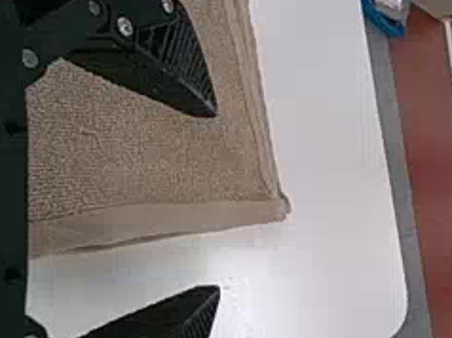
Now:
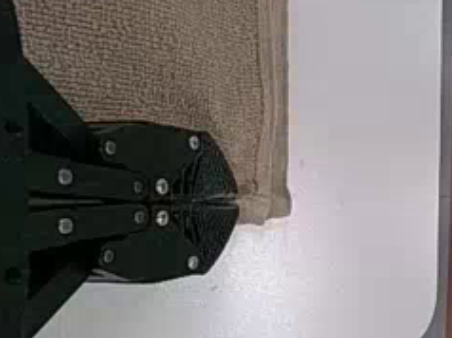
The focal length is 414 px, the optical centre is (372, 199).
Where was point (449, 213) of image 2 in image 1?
[418, 244]
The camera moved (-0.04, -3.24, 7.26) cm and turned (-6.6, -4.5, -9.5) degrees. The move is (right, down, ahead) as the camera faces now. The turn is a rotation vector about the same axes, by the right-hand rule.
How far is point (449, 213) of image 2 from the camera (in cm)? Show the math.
In image 1: (418, 244)
Lens distortion: small
Without the rotation = (418, 244) rotated by (6.6, 4.5, 9.5) degrees = (447, 206)
Parallax in y = 206 - 213 = -7 px, too small to triangulate
Depth by eye ~ 208.1 cm
